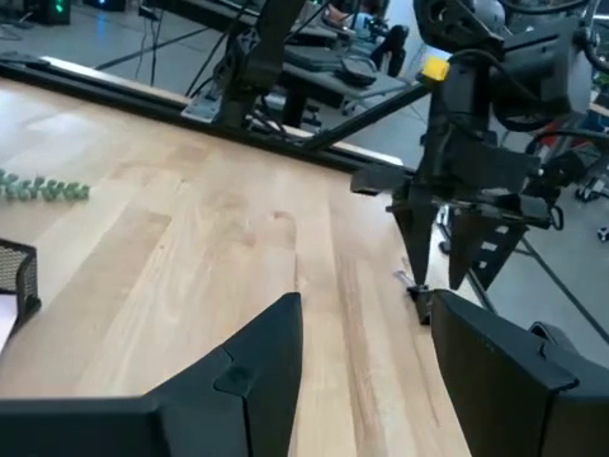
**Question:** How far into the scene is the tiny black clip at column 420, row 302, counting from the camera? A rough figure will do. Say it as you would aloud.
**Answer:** Forty-four centimetres

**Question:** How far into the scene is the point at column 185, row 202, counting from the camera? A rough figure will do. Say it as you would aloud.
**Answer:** Fifty centimetres

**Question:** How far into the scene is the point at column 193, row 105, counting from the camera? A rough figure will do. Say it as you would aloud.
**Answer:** Seventy-four centimetres

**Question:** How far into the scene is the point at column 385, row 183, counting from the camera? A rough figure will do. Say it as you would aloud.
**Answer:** Thirty-six centimetres

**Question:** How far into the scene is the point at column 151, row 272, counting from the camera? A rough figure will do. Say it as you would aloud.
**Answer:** Thirty-eight centimetres

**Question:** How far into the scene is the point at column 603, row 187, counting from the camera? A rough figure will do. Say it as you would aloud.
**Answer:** Four hundred thirty-one centimetres

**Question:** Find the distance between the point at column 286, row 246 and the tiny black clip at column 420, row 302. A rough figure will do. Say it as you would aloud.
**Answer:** Sixteen centimetres

